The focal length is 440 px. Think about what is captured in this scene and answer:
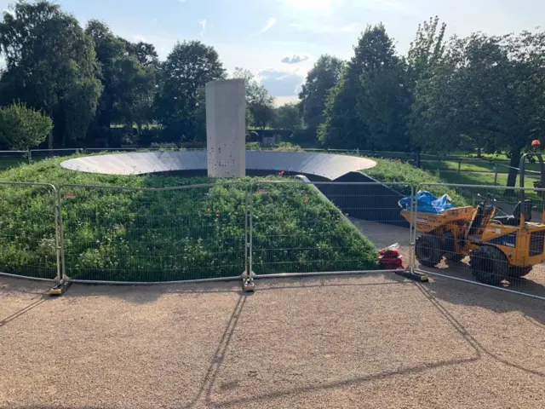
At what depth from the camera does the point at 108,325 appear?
5.52m

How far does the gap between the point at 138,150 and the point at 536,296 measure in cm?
2247

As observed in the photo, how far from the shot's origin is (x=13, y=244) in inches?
319

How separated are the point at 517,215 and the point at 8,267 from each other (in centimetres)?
861

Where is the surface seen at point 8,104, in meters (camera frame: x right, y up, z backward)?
(-21.40, 8.12, -36.12)

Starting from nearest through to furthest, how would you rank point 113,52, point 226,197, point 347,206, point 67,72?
point 226,197 < point 347,206 < point 67,72 < point 113,52

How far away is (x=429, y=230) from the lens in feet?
27.6

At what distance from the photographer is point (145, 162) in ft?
71.8

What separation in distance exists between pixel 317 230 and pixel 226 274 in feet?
7.23

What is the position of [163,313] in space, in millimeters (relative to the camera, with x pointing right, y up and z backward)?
(-1454, -1443, -5914)

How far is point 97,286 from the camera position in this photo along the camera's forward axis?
23.0 feet

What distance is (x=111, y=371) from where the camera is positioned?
14.5 feet

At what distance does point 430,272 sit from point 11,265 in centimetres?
726

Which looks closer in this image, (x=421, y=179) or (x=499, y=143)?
(x=421, y=179)

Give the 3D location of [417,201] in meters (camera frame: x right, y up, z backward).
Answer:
(2.76, 0.06, -8.47)

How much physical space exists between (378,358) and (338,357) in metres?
0.42

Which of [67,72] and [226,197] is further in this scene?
[67,72]

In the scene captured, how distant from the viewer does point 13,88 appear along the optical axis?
118 ft

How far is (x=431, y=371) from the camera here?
4.45m

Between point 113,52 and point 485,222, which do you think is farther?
point 113,52

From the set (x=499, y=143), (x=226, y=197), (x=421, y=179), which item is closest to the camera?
(x=226, y=197)

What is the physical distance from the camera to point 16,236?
8.11 metres

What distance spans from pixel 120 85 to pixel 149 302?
44384mm
